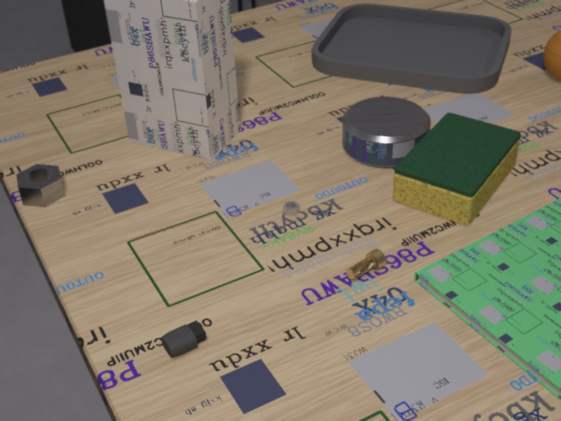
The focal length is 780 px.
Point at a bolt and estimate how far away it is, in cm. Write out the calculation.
Location: (367, 264)
Opposite edges: (347, 276), (383, 254)
Span in the image = √((383 - 347)² + (276 - 254)²) = 42 px
Physical span ≈ 3.5 cm
Depth = focal length × physical span / span in the image = 780 × 3.5 / 42 = 65.0 cm
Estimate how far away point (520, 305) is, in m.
0.575
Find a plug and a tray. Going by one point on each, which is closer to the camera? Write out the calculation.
Plug: pixel (183, 338), depth ≈ 55.5 cm
Tray: pixel (414, 47), depth ≈ 94.2 cm
Depths: 55.5 < 94.2
Closer to the camera: plug
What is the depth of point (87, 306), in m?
0.605
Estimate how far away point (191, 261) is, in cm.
64.3
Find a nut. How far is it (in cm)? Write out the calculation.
Location: (40, 185)
Opposite edges: (19, 190), (61, 180)
Span in the image = √((61 - 19)² + (190 - 180)²) = 43 px
Physical span ≈ 3.8 cm
Depth = focal length × physical span / span in the image = 780 × 3.8 / 43 = 68.9 cm
